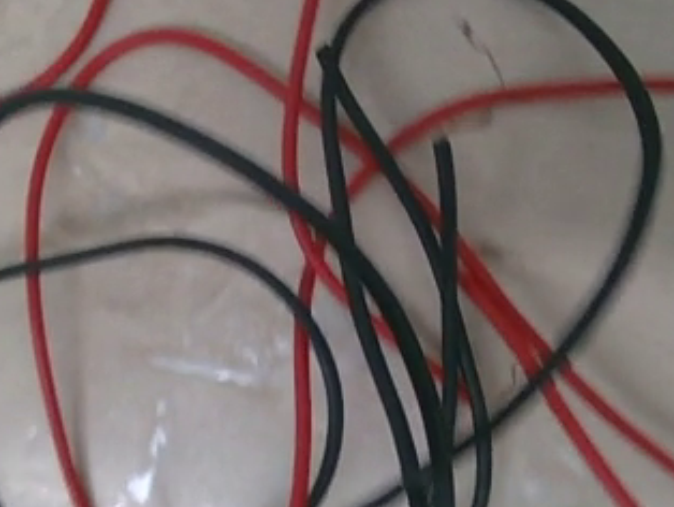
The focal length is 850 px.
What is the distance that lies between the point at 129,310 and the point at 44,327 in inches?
0.90

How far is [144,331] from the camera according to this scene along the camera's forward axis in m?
0.195

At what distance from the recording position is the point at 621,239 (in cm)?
17.5

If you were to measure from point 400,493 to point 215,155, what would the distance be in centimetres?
8.5

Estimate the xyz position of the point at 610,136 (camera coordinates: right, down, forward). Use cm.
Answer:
(5.5, -2.3, 17.4)

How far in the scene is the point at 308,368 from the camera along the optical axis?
0.188 m

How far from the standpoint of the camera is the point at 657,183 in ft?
0.568

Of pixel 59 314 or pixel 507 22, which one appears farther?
pixel 59 314

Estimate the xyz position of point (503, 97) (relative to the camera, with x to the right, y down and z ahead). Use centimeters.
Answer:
(3.4, -3.2, 17.7)

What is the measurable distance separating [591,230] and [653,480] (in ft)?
0.173

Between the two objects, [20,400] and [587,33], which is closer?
[587,33]

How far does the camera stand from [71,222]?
19.6 centimetres

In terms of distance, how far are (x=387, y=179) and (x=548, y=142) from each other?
0.033m

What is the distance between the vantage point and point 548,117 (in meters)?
0.176

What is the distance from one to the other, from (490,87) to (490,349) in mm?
55

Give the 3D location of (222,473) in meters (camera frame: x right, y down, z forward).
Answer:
(-0.027, 0.051, 0.194)

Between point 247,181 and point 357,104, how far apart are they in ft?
0.097

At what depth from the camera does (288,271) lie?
0.188 metres

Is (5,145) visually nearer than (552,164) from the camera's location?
No

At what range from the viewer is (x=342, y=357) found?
187 mm

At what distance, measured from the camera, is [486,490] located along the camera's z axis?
18.1 cm
